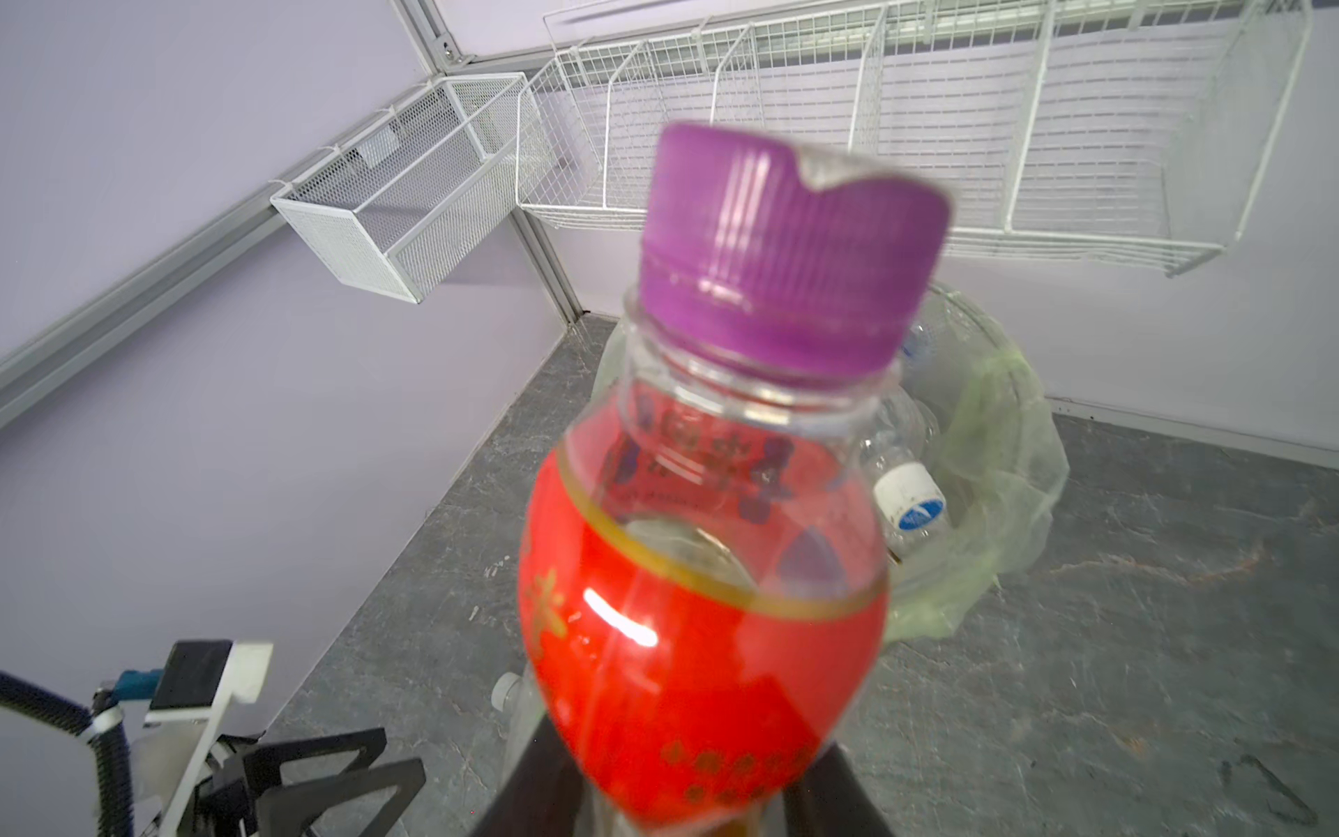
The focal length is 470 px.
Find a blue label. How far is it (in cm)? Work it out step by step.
Location: (923, 513)
Edge pixels: (897, 527), (943, 504)
Apparent span = sqrt((943 - 897)**2 + (527 - 504)**2) = 51 px
Real span ~ 2.5 cm
Distance = focal length * real span / apparent span = 470 * 2.5 / 51 = 23.0 cm
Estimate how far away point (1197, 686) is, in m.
0.385
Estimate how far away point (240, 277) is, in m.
0.485
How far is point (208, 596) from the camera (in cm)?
50.5
